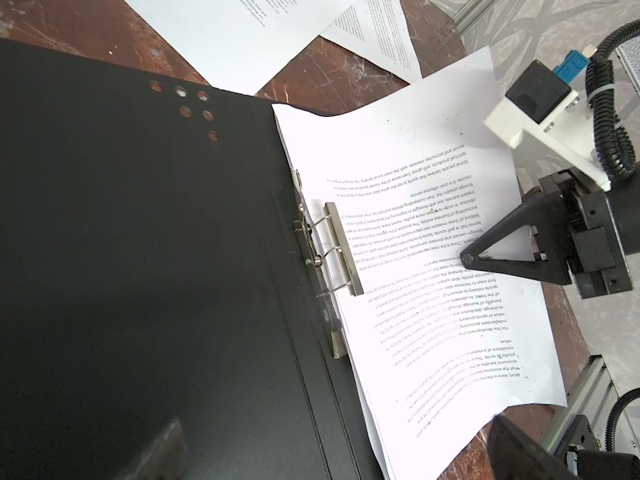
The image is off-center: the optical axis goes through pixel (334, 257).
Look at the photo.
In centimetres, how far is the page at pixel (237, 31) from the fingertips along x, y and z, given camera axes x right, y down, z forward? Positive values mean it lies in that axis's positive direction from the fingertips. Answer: (-8.3, -23.1, 16.6)
